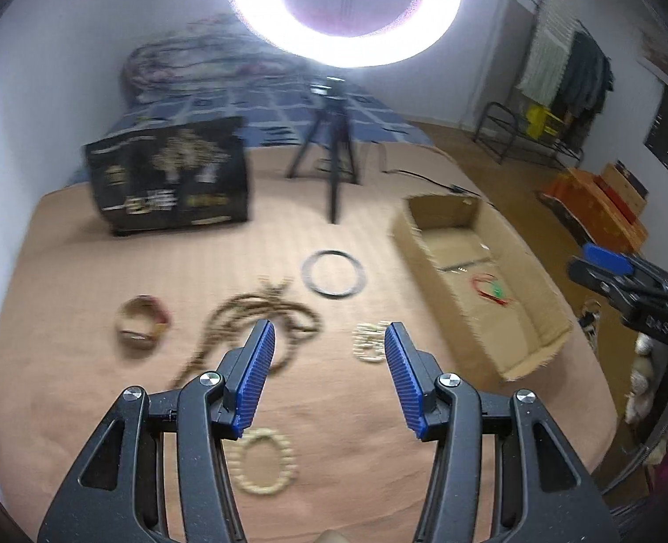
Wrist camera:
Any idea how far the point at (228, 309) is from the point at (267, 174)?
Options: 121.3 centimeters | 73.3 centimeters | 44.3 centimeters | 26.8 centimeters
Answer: 26.8 centimeters
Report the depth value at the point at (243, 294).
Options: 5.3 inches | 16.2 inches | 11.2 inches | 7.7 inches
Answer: 11.2 inches
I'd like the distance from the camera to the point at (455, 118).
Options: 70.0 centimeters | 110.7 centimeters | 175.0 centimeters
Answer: 175.0 centimeters
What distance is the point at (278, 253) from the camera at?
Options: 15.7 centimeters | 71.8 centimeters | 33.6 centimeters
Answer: 33.6 centimeters
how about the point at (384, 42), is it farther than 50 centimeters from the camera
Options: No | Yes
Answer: No
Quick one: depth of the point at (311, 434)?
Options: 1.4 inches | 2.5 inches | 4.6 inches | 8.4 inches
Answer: 8.4 inches
